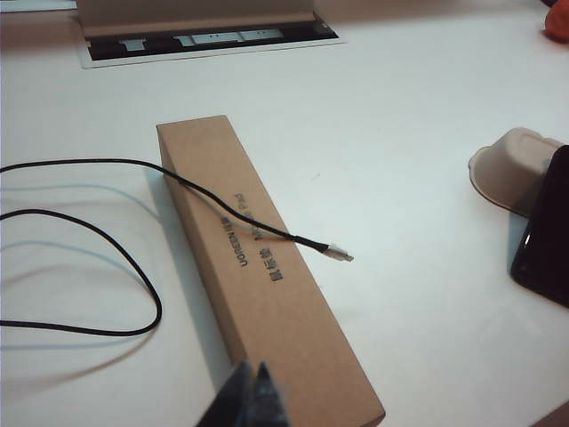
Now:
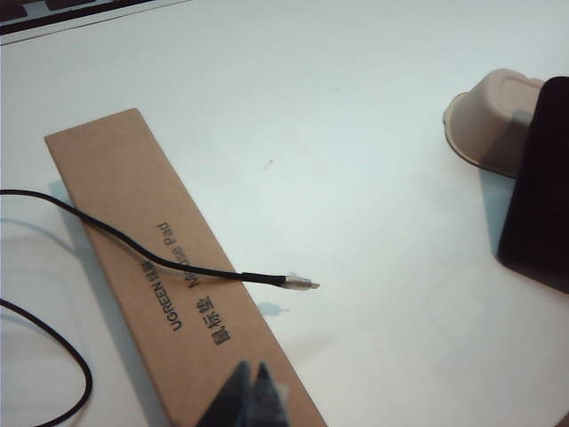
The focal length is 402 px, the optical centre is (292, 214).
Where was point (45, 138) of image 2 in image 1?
[156, 126]
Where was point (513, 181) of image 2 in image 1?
[526, 219]
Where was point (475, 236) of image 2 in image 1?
[489, 258]
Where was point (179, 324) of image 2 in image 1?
[245, 262]
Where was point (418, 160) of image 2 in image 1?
[444, 193]
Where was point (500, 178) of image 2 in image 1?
[515, 216]
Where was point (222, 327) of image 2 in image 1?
[277, 270]
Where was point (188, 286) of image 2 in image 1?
[254, 238]
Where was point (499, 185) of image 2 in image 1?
[514, 221]
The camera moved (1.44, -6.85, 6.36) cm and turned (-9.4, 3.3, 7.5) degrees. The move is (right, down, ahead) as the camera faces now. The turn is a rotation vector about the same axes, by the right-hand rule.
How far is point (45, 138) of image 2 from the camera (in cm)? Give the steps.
Same point in image 1: (156, 126)
Lens distortion: small
Without the rotation = (156, 126) rotated by (9.4, -3.3, -7.5) degrees = (107, 73)
Shift in y = 73 - 138 = -65 px
Pixels from centre = 73 - 214 = -141 px
Depth = (focal length · move down - pixels from centre · move ahead) / shift = (402 · (-6.85) - (-141) · 6.36) / (-65) = (-2753.7 - (-896.76)) / (-65) = -1856.94 / (-65) = 28.6 cm
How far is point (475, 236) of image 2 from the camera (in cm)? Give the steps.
Same point in image 1: (489, 258)
Lens distortion: small
Without the rotation = (489, 258) rotated by (9.4, -3.3, -7.5) degrees = (461, 168)
Shift in y = 168 - 236 = -68 px
Pixels from centre = 168 - 214 = -46 px
Depth = (focal length · move down - pixels from centre · move ahead) / shift = (402 · (-6.85) - (-46) · 6.36) / (-68) = (-2753.7 - (-292.56)) / (-68) = -2461.14 / (-68) = 36.2 cm
